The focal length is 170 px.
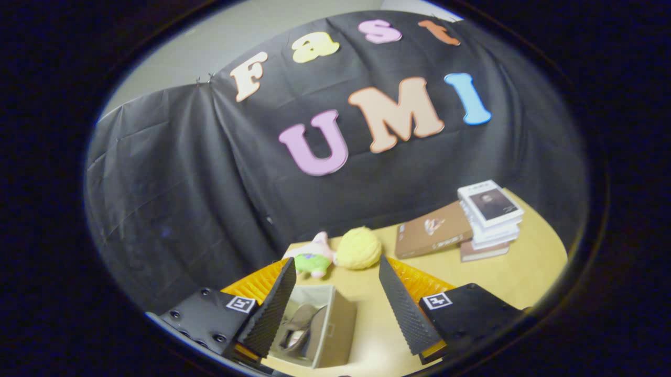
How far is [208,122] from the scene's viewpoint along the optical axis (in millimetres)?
693

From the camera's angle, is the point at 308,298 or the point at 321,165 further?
the point at 321,165

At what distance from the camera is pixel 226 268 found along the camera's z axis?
0.64m

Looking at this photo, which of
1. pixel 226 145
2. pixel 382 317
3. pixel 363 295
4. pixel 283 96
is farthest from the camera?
pixel 226 145

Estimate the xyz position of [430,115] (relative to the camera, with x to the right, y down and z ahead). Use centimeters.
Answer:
(38.6, -38.9, 58.3)

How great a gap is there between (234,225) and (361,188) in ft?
2.29

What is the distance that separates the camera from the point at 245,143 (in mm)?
817

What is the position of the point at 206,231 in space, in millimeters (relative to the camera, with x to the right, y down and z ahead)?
(-646, 199, 634)

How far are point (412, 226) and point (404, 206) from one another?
0.23 metres

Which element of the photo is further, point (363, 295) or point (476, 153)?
point (476, 153)

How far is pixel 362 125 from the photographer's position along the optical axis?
0.68 m

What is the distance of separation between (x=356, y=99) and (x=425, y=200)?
0.63 meters

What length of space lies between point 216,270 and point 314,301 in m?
0.57

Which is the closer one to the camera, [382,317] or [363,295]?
[382,317]

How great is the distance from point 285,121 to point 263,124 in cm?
13.8

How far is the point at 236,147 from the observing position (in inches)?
31.52

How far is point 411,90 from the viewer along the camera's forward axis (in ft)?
1.79

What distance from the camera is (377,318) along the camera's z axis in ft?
1.11

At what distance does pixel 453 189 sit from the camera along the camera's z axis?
708 mm

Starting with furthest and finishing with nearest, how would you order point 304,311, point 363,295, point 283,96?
point 283,96
point 363,295
point 304,311

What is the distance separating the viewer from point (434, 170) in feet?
2.29

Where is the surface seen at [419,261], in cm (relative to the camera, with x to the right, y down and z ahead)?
(26.0, 24.5, 48.0)

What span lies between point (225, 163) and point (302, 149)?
1.448ft
